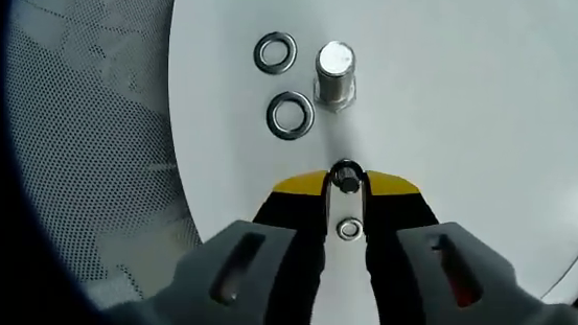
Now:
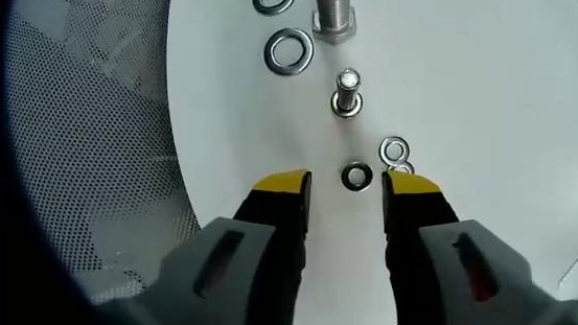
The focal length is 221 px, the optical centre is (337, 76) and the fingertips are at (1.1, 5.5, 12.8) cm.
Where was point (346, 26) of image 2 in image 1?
[346, 98]
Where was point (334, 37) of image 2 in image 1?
[335, 108]
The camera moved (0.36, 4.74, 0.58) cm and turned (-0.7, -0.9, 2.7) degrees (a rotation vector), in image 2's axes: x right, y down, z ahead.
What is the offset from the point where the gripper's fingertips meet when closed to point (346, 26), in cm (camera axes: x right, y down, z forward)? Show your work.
Same point in image 1: (346, 98)
Lens distortion: small
With the camera's turn undone = (346, 98) rotated by (0.7, 0.9, -2.7) degrees = (350, 95)
Disparity in y = 95 - 26 = 69 px
Pixels from centre = 95 - 76 = 19 px
Depth = (focal length * move down - pixels from centre * move ahead) / disparity = (221 * 4.74 - 19 * 0.58) / 69 = (1047.54 - 11.02) / 69 = 1036.52 / 69 = 15.0 cm
Right of the camera = (x - centre x) * depth / focal length = (346 - 337) * 15.0 / 221 = 0.6 cm
Down from the camera = (y - centre y) * depth / focal length = (26 - 76) * 15.0 / 221 = -3.4 cm
Offset = (right, down, depth) - fingertips = (0.6, -3.4, 15.0) - (1.1, 5.5, 12.8) = (-0.5, -8.9, 2.2) cm
Between the fingers? no
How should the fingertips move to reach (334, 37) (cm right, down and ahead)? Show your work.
Same point in image 1: (335, 108)
Lens distortion: small
With the camera's turn undone = (335, 108) rotated by (0.7, 0.9, -2.7) degrees = (340, 105)
Disparity in y = 105 - 37 = 68 px
Pixels from centre = 105 - 76 = 29 px
Depth = (focal length * move down - pixels from centre * move ahead) / disparity = (221 * 4.74 - 29 * 0.58) / 68 = (1047.54 - 16.82) / 68 = 1030.72 / 68 = 15.2 cm
Right of the camera = (x - centre x) * depth / focal length = (334 - 337) * 15.2 / 221 = -0.2 cm
Down from the camera = (y - centre y) * depth / focal length = (37 - 76) * 15.2 / 221 = -2.7 cm
Offset = (right, down, depth) - fingertips = (-0.2, -2.7, 15.2) - (1.1, 5.5, 12.8) = (-1.3, -8.2, 2.4) cm
Between the fingers? no
